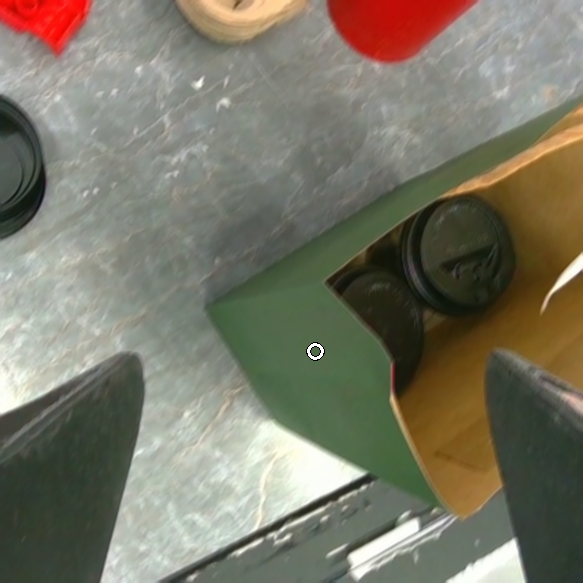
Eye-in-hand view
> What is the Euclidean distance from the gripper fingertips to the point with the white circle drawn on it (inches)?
5.0 inches
